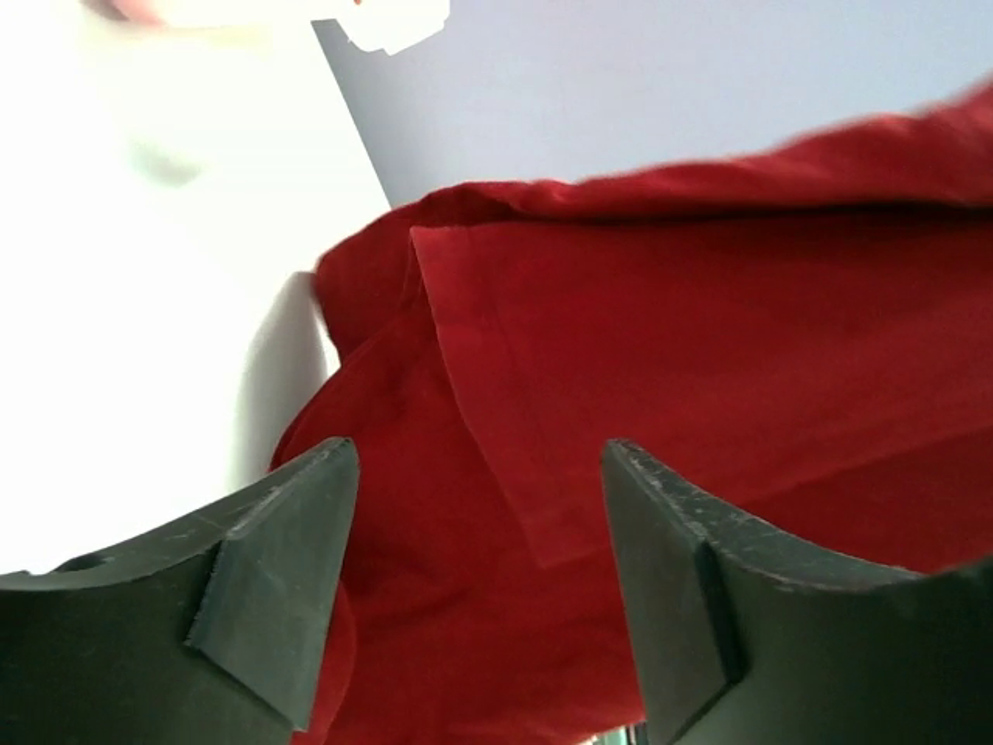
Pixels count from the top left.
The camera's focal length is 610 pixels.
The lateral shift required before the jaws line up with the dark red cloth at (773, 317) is 110mm right.
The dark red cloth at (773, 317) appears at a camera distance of 229mm.
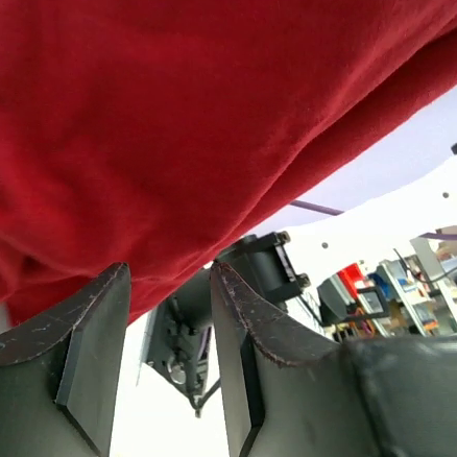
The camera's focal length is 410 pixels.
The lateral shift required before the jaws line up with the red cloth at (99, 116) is 26mm left.
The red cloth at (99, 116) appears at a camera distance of 155mm.
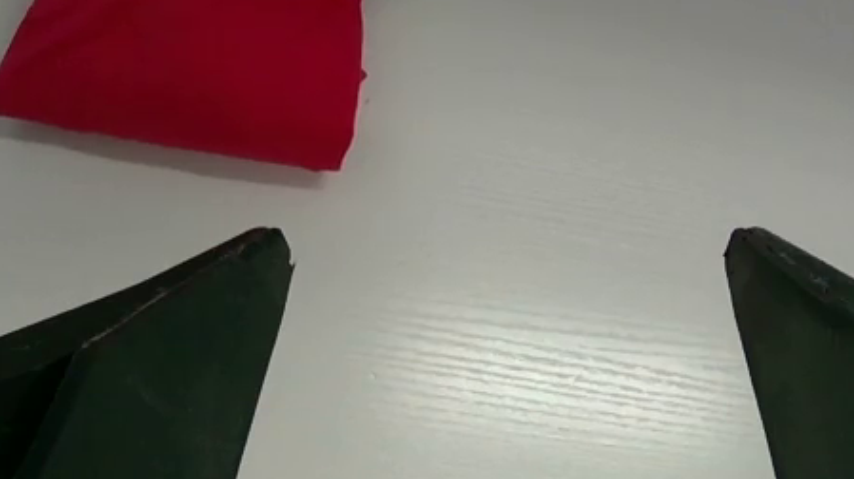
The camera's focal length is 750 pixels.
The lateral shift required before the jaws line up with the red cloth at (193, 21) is 143mm left.
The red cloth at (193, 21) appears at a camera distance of 325mm.
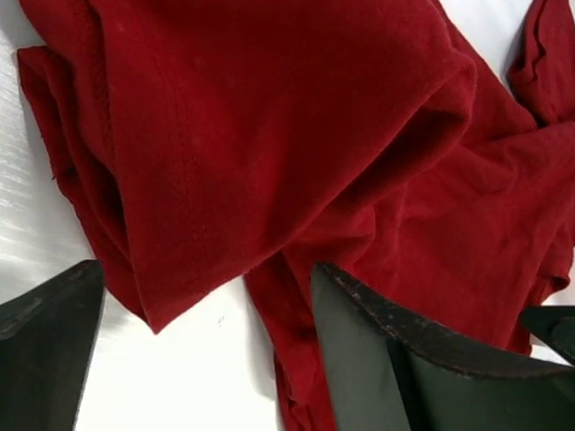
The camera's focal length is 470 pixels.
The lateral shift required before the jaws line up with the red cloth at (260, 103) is 18mm right.
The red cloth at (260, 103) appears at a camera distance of 151mm.
